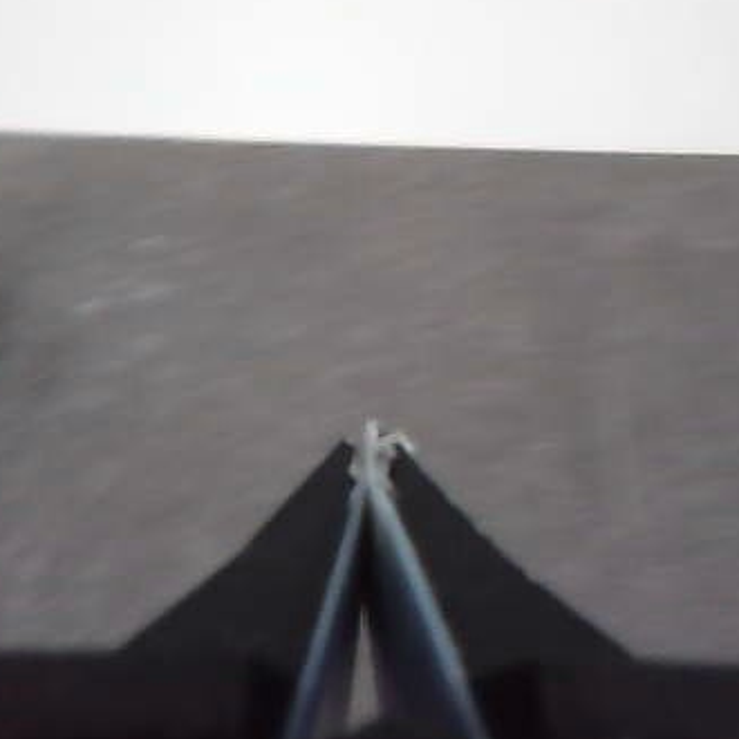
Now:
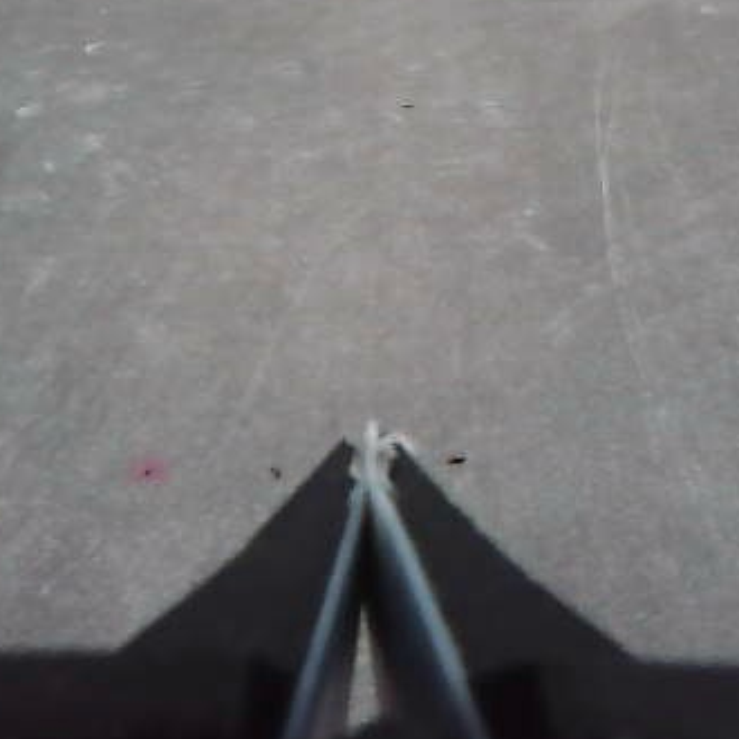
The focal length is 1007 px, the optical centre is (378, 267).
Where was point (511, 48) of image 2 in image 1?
[529, 270]
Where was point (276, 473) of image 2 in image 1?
hidden
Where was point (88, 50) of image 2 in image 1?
[143, 246]
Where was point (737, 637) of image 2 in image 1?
out of view
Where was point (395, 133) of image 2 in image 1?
[419, 353]
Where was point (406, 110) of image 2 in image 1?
[430, 330]
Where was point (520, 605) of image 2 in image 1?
on the gripper
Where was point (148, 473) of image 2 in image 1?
hidden
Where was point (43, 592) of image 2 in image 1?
out of view
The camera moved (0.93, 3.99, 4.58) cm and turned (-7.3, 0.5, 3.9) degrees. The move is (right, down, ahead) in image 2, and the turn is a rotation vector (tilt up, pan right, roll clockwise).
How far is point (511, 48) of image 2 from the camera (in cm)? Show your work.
Match in image 1: (529, 270)
Lens distortion: small
Without the rotation = (529, 270) rotated by (7.3, -0.5, -3.9) degrees = (517, 131)
Parallax in y = 131 - 48 = 83 px
Pixels from centre = 131 - 267 = -136 px
Depth = (focal length * move down - pixels from centre * move ahead) / parallax = (1007 * 3.99 - (-136) * 4.58) / 83 = (4017.93 - (-622.88)) / 83 = 4640.81 / 83 = 55.9 cm
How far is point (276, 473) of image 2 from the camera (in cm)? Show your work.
Match in image 1: hidden, so can't triangulate
Estimated depth: about 29.1 cm
